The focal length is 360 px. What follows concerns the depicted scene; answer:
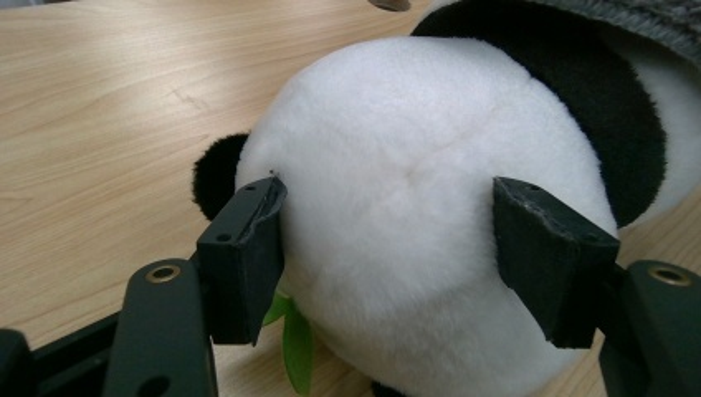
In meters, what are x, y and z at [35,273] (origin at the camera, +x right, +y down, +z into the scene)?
(-0.135, 0.032, 0.153)

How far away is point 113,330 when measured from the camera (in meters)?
0.07

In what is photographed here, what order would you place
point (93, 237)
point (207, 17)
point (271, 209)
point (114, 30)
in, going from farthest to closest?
point (207, 17) → point (114, 30) → point (93, 237) → point (271, 209)

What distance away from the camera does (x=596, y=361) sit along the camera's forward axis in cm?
17.1

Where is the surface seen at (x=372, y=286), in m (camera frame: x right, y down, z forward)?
(0.005, 0.021, 0.084)

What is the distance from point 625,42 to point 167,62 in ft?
0.87

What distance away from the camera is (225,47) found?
27.9cm

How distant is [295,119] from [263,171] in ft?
0.05

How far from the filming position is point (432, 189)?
0.278 ft

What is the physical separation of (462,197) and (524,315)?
3.2cm

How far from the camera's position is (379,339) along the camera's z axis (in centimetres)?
8.7

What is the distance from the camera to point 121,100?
22.5cm

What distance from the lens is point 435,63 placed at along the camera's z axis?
10.0cm

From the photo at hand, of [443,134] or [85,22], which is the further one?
[85,22]

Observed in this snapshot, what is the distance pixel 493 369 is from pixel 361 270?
3.9cm

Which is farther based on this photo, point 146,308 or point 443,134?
point 443,134

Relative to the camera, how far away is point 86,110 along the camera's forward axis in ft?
0.71

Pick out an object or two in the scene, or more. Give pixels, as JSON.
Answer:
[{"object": "green leaf", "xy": [295, 339]}]
